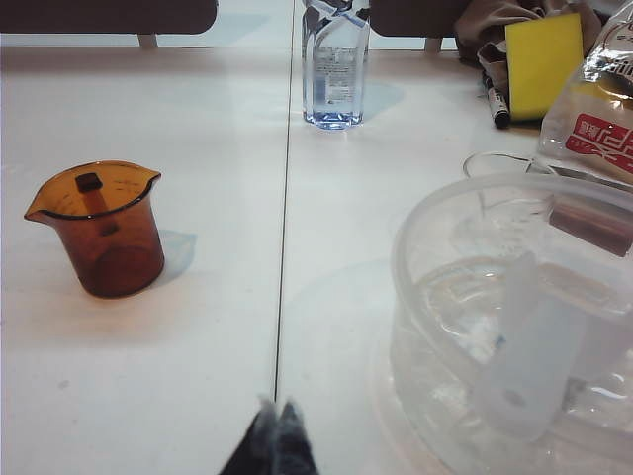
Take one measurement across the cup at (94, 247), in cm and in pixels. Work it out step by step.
Physical size: about 7.8 cm
Endpoints: (91, 163), (96, 296)
Size in the image = sqrt((96 - 91)^2 + (296 - 163)^2) = 133 px
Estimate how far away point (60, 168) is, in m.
0.380
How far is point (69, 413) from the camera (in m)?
0.212
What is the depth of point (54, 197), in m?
0.251
